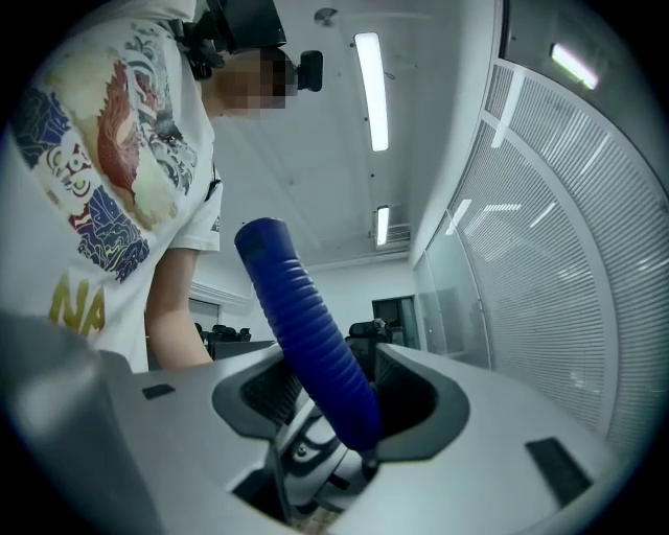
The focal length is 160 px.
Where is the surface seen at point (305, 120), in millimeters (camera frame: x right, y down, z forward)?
(-468, -2160, 1846)

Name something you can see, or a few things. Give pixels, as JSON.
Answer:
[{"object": "ribbed dark-blue grip", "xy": [304, 324]}]

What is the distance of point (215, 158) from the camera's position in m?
2.043

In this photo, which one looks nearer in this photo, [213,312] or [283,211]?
[283,211]

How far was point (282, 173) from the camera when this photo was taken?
2.598 m

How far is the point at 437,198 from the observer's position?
6.810ft

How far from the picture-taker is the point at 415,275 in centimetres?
406.8

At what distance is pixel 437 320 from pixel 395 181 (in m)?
2.976

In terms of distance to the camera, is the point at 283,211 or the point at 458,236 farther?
the point at 283,211

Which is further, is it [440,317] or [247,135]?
[440,317]

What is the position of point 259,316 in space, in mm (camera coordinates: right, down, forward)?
(-2639, 1786, 4906)

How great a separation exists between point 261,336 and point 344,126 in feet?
19.279

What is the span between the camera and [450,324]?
7.119ft

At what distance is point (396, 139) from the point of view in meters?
2.178

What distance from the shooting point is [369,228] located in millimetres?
4083

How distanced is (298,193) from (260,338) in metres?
4.559

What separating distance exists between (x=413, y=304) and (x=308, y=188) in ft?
13.611

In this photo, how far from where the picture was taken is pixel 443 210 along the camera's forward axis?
1.980 metres
